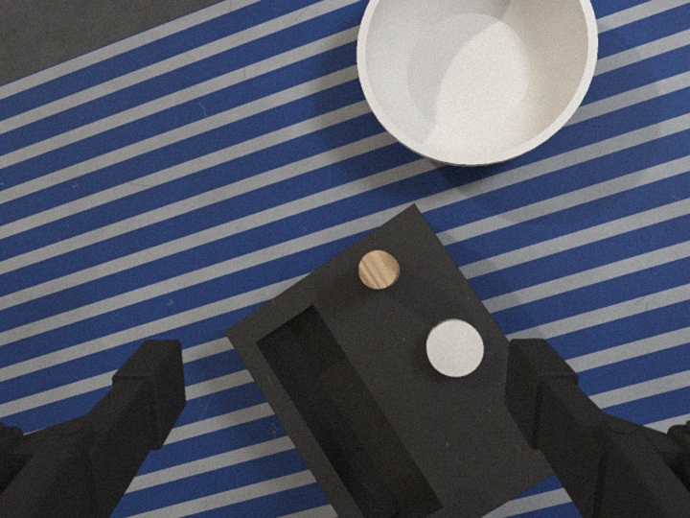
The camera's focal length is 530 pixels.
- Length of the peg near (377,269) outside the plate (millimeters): 26
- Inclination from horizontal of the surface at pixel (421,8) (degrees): 43
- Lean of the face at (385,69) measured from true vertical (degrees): 43
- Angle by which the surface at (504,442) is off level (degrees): 0
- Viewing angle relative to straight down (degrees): 8
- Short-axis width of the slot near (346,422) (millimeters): 30
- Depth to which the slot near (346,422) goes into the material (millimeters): 22
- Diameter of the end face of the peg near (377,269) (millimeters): 14
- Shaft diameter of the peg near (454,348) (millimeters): 22
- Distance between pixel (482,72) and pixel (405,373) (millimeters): 141
